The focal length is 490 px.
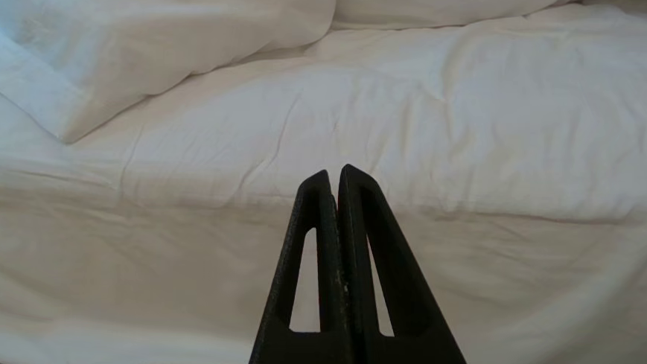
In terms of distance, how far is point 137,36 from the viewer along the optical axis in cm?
43.5

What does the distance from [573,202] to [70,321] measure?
529 millimetres

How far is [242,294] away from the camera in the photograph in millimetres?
474

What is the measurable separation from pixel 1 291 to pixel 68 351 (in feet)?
0.333

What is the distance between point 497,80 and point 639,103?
0.121 metres

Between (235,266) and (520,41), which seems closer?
(235,266)

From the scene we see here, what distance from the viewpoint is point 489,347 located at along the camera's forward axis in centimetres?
45.8

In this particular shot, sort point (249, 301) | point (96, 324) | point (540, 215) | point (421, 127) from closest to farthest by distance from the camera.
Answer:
point (540, 215) → point (421, 127) → point (249, 301) → point (96, 324)

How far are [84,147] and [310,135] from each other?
0.205 meters

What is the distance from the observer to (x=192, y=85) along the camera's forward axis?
47.6cm

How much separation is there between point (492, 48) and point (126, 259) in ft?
1.465

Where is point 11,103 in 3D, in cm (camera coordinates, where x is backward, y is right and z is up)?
(-45.5, -30.3, 7.6)

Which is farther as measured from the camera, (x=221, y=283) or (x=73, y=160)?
(x=221, y=283)

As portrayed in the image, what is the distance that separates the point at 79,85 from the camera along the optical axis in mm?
427

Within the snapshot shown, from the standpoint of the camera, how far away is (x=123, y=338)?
0.519 meters

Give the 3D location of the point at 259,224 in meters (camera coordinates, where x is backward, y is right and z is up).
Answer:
(-0.426, -0.058, -0.038)

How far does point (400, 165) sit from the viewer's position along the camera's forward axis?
0.412 metres

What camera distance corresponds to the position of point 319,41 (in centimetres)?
58.1

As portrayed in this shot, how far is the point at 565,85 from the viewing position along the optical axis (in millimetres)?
481

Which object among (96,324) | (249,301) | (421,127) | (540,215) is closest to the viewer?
(540,215)

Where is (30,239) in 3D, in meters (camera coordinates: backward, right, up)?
(-0.469, -0.297, -0.058)

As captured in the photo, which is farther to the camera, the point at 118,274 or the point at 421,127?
the point at 118,274

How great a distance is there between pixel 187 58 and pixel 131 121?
0.269 feet
